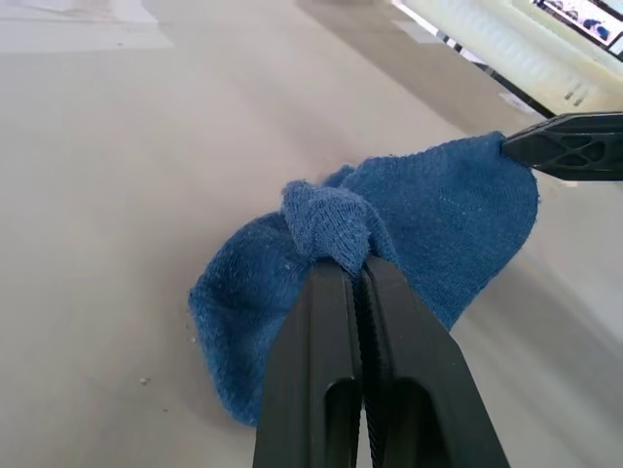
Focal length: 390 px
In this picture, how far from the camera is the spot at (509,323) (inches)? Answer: It's about 7.6 inches away.
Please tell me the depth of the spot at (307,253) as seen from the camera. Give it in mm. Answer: Looks like 92 millimetres.
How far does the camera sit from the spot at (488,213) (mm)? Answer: 168 millimetres.
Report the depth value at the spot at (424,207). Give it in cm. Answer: It's roughly 16.4 centimetres from the lens.
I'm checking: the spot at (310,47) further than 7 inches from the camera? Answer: Yep.
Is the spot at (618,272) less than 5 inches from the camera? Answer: Nope.
